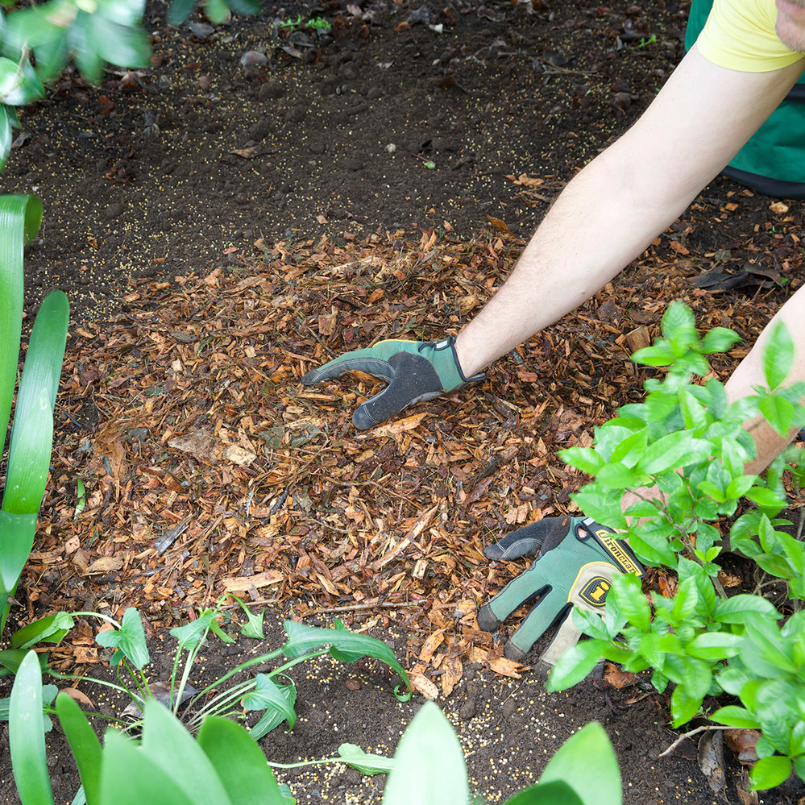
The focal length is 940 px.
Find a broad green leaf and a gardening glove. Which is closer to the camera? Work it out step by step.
Broad green leaf: at (338, 645), depth: about 90.5 cm
Gardening glove: at (399, 373), depth: about 116.6 cm
Depths: 90.5 < 116.6
Closer: broad green leaf
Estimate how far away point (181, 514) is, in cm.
111.2
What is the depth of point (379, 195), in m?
1.476
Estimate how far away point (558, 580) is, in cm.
100.7
